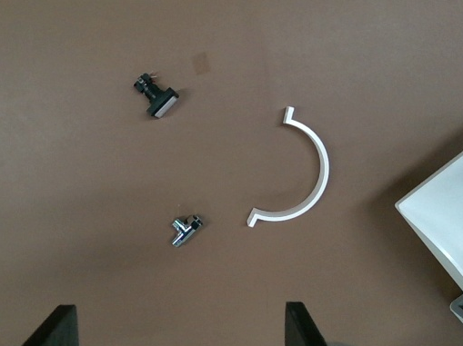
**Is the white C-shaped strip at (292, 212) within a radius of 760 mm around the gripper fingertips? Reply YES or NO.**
YES

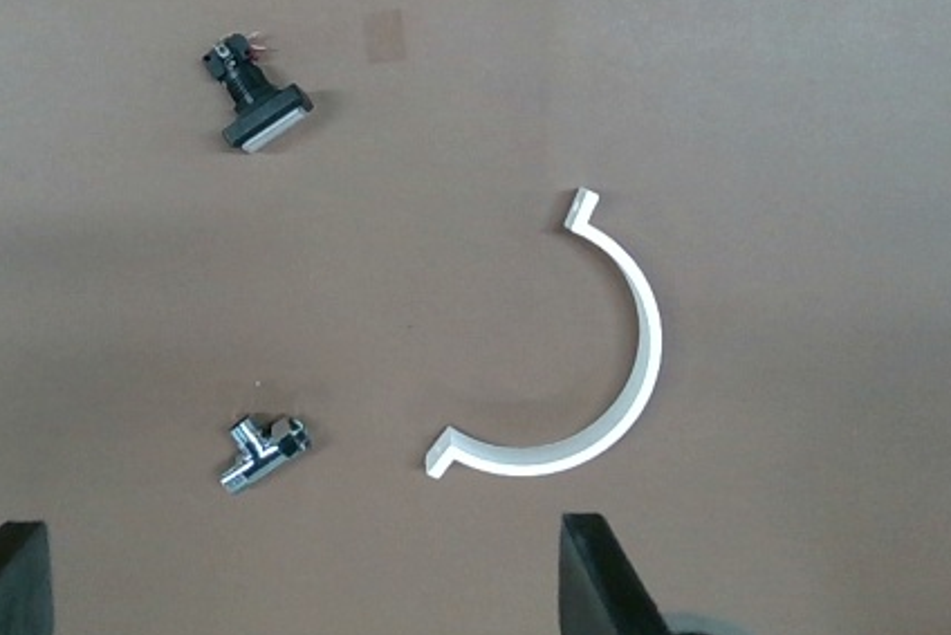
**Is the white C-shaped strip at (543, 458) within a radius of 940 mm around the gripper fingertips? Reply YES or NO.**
YES

